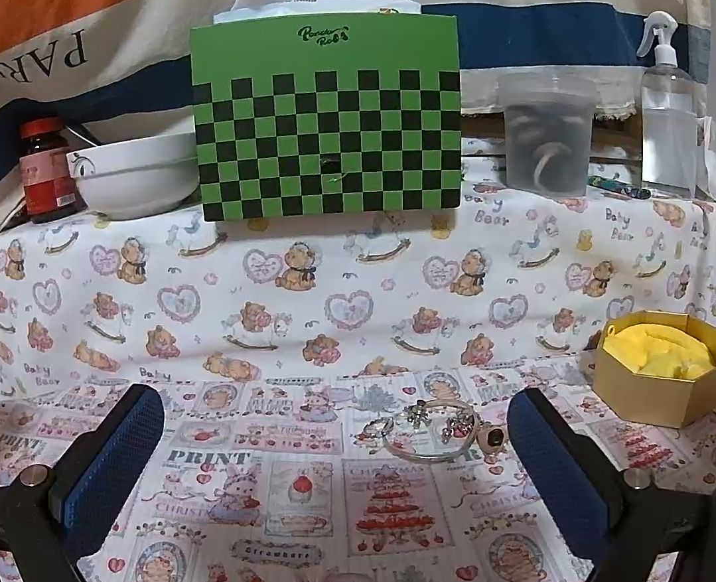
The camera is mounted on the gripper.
Is the red-capped bottle seen at (46, 170) less than 45 centimetres out from the lens?
a) No b) Yes
b
How far does the camera sit from the spray bottle seen at (667, 113)?
a) 15 centimetres b) 32 centimetres c) 69 centimetres
b
What is the distance between the white bowl seen at (133, 176) and the gold octagonal box seen at (663, 377), measured point to point?
a) 23 centimetres b) 40 centimetres c) 70 centimetres d) 13 centimetres
b
Any idea how far the spray bottle seen at (667, 113) is from the green checkered tissue box seen at (328, 120)?
a) 64 centimetres b) 38 centimetres
b
From where this photo was taken, how far away is the white bowl seen at (133, 176)?
a) 99 centimetres b) 25 centimetres c) 13 centimetres d) 50 centimetres
b
please estimate depth for the gold octagonal box seen at (663, 377)
a) 13 centimetres b) 22 centimetres c) 38 centimetres d) 66 centimetres
b
